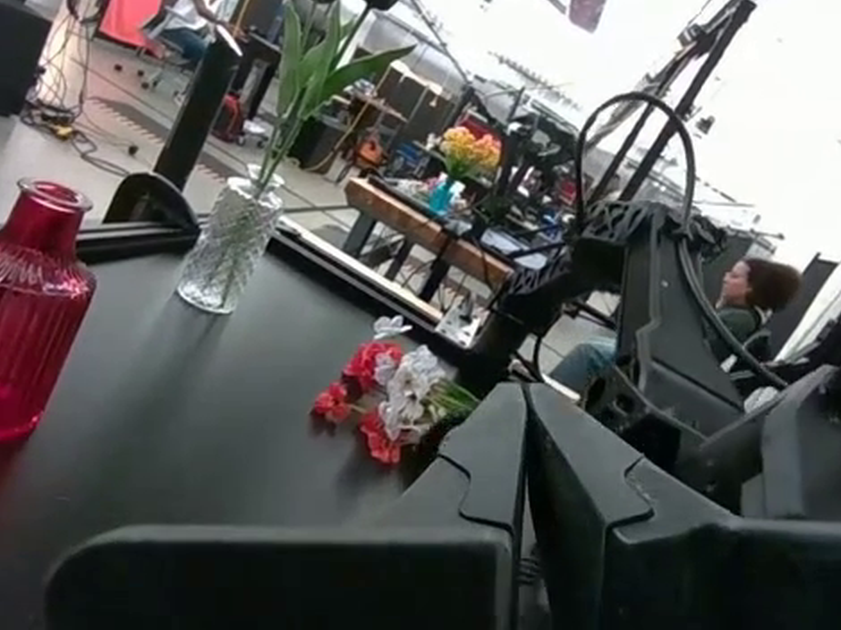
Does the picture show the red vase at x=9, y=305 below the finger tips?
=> No.
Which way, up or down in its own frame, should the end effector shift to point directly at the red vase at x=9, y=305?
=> Down.
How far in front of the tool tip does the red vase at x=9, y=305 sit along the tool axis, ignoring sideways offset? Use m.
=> 0.156 m.
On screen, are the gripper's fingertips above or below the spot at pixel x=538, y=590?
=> Above.
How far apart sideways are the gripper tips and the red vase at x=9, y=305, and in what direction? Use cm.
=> Left by 22.9 cm.
